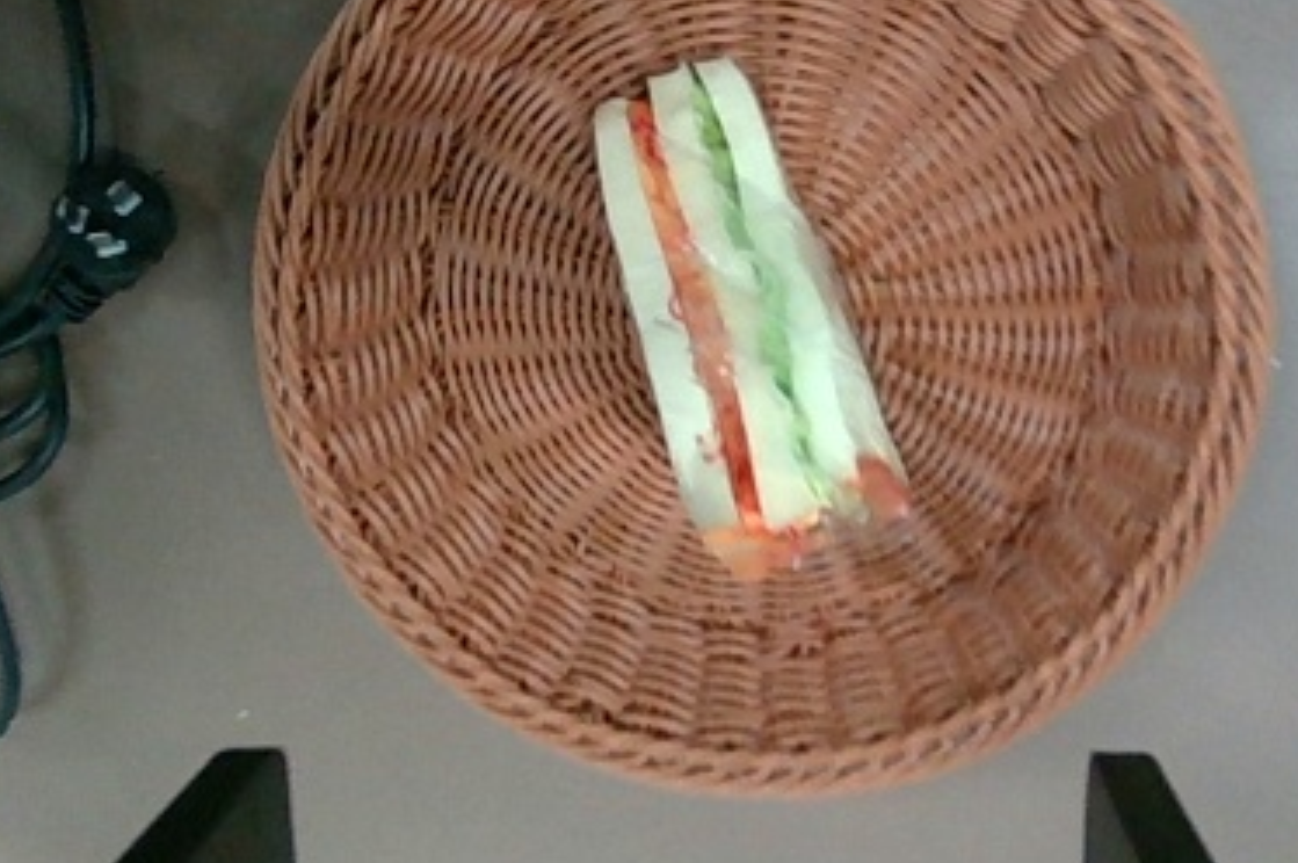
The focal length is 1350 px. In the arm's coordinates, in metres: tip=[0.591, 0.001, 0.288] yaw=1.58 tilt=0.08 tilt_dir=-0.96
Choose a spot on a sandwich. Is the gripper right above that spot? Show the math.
Sandwich: pixel (735, 321)
Going straight down, the gripper lands at: (792, 403)
Offset right in the image ≈ -0.016 m
Offset up in the image ≈ 0.016 m
Image right, in the arm's axes = (cos(yaw), sin(yaw)) = (cos(1.58), sin(1.58)) = (-0.009, 1.000)
Image up, in the arm's axes = (-sin(yaw), cos(yaw)) = (-1.000, -0.009)
Move = offset right × image right + offset up × image up = -0.016 × (-0.009, 1.000) + 0.016 × (-1.000, -0.009) = (-0.016, -0.016) m
New position = tip + move = (0.591, 0.001) + (-0.016, -0.016) = (0.575, -0.015) m
Distance to move = √((-0.016)² + (-0.016)²) = 0.023 m
Lined up (within 0.02 m)? 0.023 ≥ 0.02, so no
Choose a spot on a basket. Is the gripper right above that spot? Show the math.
Basket: pixel (464, 527)
Going straight down, the gripper lands at: (792, 403)
Offset right in the image ≈ -0.114 m
Offset up in the image ≈ -0.066 m
Image right, in the arm's axes = (cos(yaw), sin(yaw)) = (cos(1.58), sin(1.58)) = (-0.009, 1.000)
Image up, in the arm's axes = (-sin(yaw), cos(yaw)) = (-1.000, -0.009)
Move = offset right × image right + offset up × image up = -0.114 × (-0.009, 1.000) + (-0.066) × (-1.000, -0.009) = (0.067, -0.113) m
New position = tip + move = (0.591, 0.001) + (0.067, -0.113) = (0.658, -0.112) m
Distance to move = √(0.067² + (-0.113)²) = 0.131 m
Lined up (within 0.02 m)? 0.131 ≥ 0.02, so no
